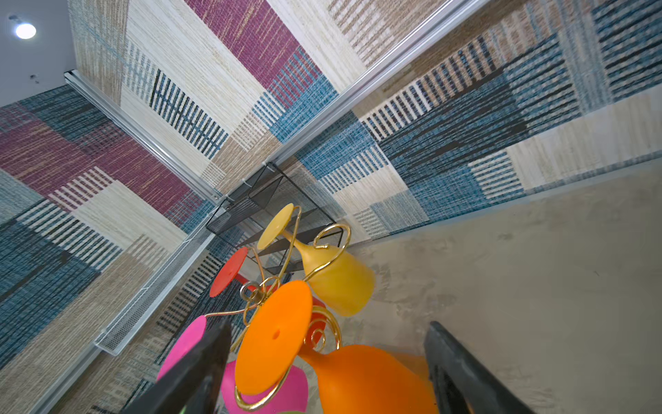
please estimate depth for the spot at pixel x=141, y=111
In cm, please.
~72.4 centimetres.
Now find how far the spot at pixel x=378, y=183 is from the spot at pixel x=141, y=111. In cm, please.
~75.3 centimetres.
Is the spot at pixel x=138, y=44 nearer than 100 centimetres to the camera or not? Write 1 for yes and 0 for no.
1
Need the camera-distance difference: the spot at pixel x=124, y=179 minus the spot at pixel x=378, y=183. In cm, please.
~10.6 centimetres.
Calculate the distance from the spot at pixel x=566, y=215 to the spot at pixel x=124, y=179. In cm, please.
~111.1 centimetres.
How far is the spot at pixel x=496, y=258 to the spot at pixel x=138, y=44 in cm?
~90.6 centimetres.
